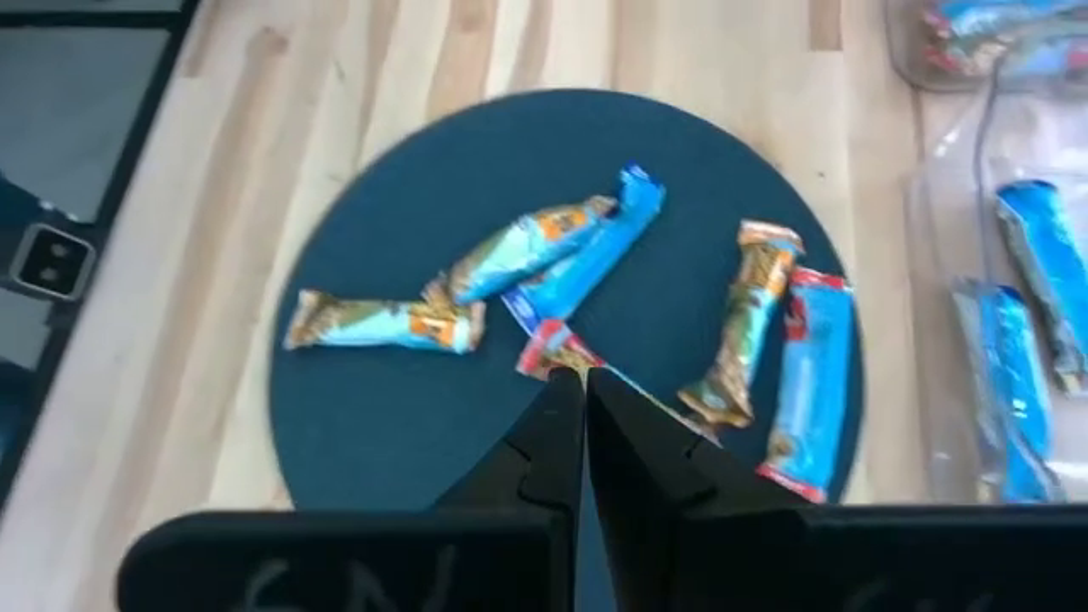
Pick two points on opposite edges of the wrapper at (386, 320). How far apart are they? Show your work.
Real size ≈ 12.9 cm
Opposite edges: (293, 319), (484, 323)
Size in the image = √((484 − 293)² + (323 − 319)²) = 191 px
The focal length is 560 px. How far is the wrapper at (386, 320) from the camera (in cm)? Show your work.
Distance from the camera = focal length × real size ÷ size in the image = 560 × 12.9 ÷ 191 = 37.8 cm
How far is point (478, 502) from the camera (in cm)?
5.9
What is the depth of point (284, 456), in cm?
34.8
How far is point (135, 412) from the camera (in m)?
0.372
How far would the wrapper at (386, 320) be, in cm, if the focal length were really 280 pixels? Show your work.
Distance from the camera = focal length × real size ÷ size in the image = 280 × 12.9 ÷ 191 = 18.9 cm
